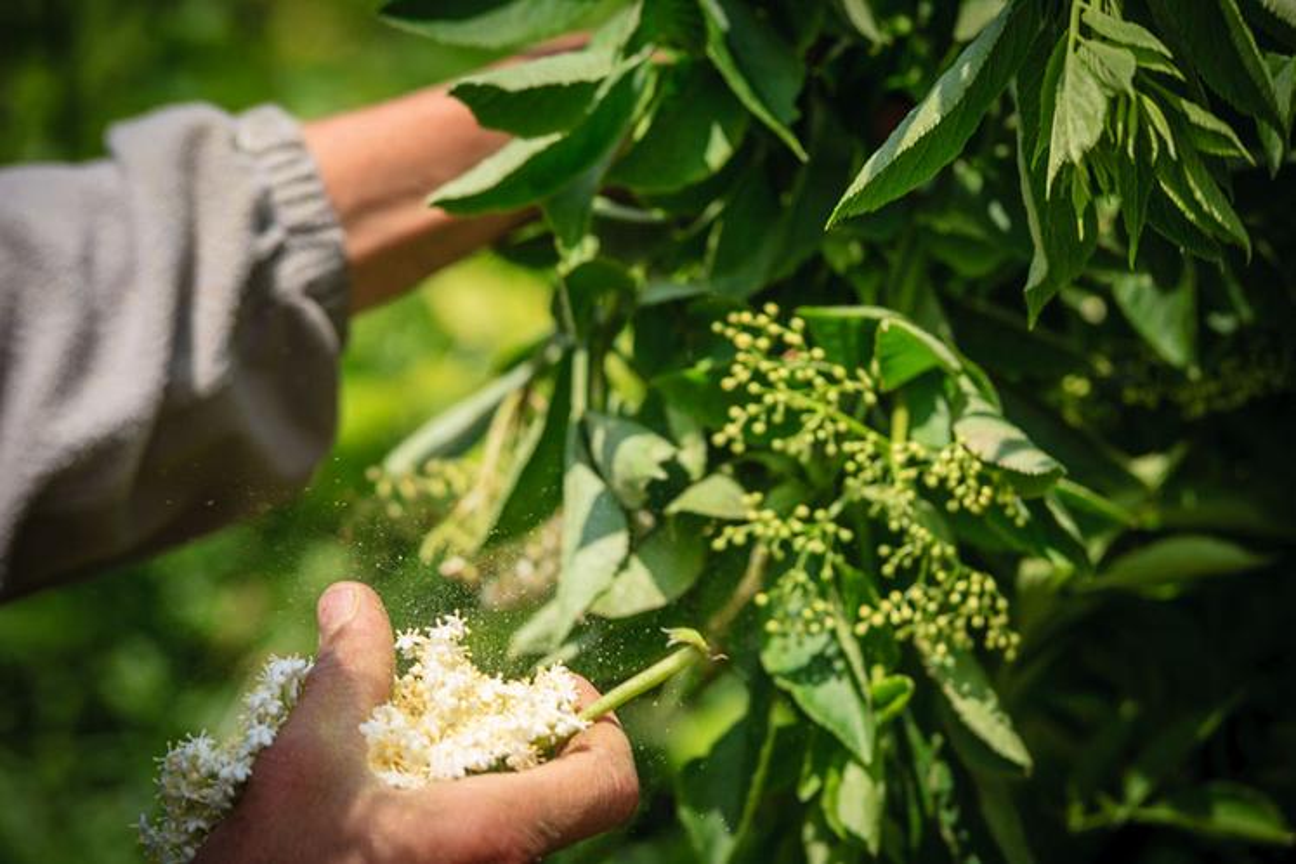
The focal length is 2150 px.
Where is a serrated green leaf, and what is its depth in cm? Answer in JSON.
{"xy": [1045, 210], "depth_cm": 71.0}
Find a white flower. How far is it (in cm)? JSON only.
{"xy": [464, 713], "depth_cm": 70.2}
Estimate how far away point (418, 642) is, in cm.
71.0
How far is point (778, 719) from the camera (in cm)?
89.3
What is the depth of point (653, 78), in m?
0.92
